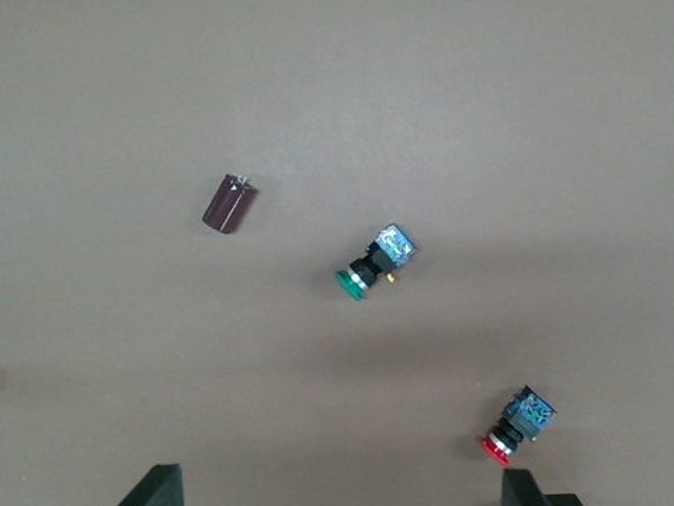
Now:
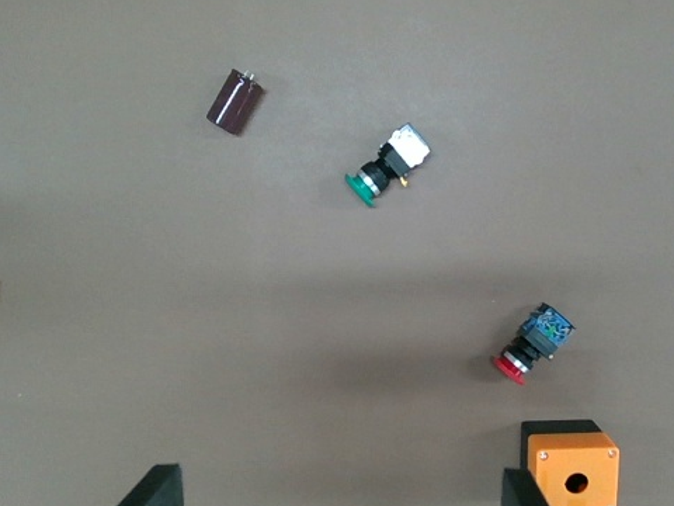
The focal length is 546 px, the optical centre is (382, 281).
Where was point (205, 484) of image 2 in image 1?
out of view
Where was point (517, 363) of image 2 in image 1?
[501, 445]
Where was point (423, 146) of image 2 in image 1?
[408, 245]
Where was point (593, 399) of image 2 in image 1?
[575, 475]
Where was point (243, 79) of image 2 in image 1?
[236, 184]
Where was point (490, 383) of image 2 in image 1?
[476, 461]
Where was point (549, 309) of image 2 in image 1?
[532, 394]
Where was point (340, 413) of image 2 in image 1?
[333, 491]
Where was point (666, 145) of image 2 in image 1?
[640, 237]
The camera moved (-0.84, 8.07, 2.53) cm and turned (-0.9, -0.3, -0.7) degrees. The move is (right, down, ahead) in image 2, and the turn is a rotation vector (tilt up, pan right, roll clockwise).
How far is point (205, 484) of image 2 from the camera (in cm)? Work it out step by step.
In image 1: out of view, so can't triangulate
Depth by eye ≈ 58.3 cm
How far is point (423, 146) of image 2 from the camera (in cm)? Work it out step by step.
In image 1: (408, 245)
Lens distortion: small
Corrected for the turn = (408, 245) rotated by (0.9, 0.3, 0.7) degrees = (411, 237)
Parallax in y = 237 - 146 = 91 px
Pixels from centre = 237 - 281 = -44 px
Depth = (focal length · move down - pixels from centre · move ahead) / parallax = (546 · 8.07 - (-44) · 2.53) / 91 = (4406.22 - (-111.32)) / 91 = 4517.54 / 91 = 49.6 cm
